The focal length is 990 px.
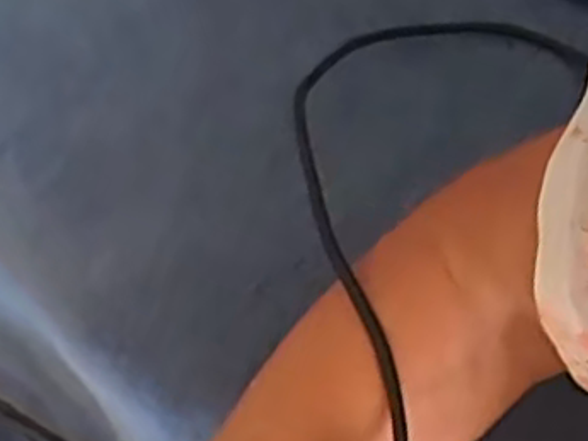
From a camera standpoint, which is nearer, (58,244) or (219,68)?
(58,244)

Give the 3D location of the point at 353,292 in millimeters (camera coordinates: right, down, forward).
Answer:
(20, 24, 344)

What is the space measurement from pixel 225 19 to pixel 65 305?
16.6 centimetres

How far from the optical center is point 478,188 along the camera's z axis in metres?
0.356

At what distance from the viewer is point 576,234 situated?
0.285 m

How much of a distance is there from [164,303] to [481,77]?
191 mm

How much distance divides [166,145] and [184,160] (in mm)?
13

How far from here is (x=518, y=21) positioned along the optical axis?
0.497m

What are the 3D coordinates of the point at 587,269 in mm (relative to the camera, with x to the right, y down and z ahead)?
(83, 14, 282)

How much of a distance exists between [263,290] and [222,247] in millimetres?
26

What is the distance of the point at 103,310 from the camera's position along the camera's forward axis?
0.427 metres

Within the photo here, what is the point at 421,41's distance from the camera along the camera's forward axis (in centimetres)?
48.5

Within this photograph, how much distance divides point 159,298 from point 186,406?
45 millimetres

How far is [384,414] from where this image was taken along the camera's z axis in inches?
12.95

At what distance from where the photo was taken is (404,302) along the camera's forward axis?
1.130ft

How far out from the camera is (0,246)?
0.447m

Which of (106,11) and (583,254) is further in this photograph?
(106,11)

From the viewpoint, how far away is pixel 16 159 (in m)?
0.449

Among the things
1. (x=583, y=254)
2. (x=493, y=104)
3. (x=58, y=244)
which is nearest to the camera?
(x=583, y=254)

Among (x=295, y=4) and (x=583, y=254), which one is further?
(x=295, y=4)

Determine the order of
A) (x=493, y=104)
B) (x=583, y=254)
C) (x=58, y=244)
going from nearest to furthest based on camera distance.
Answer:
1. (x=583, y=254)
2. (x=58, y=244)
3. (x=493, y=104)

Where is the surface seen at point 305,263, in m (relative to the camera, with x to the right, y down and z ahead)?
(0.005, 0.018, 0.428)

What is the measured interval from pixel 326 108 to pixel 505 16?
0.378 ft
